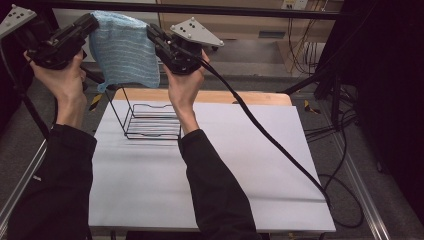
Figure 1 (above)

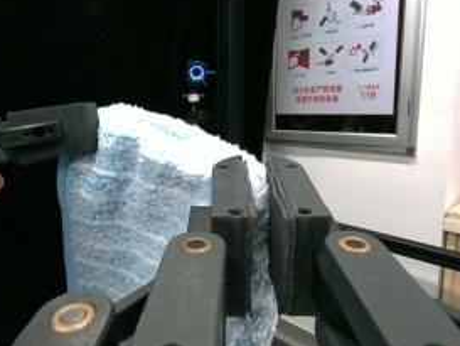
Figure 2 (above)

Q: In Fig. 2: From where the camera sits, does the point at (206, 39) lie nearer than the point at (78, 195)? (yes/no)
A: no
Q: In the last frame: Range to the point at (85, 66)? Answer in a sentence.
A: The camera's distance to the point at (85, 66) comes out to 1117 millimeters.
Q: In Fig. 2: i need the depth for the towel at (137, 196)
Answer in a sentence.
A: From where the picture was taken, the towel at (137, 196) is about 152 millimeters away.
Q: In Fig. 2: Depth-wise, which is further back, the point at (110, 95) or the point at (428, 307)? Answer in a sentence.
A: Of the point at (110, 95) and the point at (428, 307), the camera is farther from the point at (110, 95).
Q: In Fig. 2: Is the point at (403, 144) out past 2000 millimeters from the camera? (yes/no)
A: no
